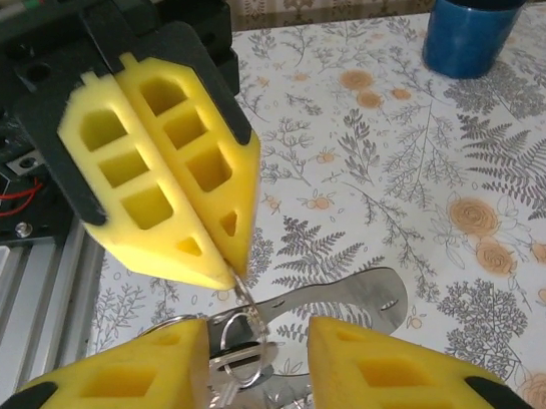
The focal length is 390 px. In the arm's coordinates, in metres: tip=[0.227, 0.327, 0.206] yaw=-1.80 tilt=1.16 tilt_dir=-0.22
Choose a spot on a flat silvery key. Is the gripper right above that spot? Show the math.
Flat silvery key: pixel (357, 298)
Where the gripper would land: below the image
Offset right in the image ≈ 0.070 m
Offset up in the image ≈ 0.096 m
Image right, in the arm's axes = (cos(yaw), sin(yaw)) = (cos(-1.80), sin(-1.80)) = (-0.227, -0.974)
Image up, in the arm's axes = (-sin(yaw), cos(yaw)) = (0.974, -0.227)
Move = offset right × image right + offset up × image up = 0.070 × (-0.227, -0.974) + 0.096 × (0.974, -0.227) = (0.078, -0.090) m
Target = tip + move = (0.227, 0.327) + (0.078, -0.090) = (0.305, 0.237) m
Distance to move = √(0.078² + (-0.090)²) = 0.119 m
Lined up (within 0.02 m)? 0.119 ≥ 0.02, so no
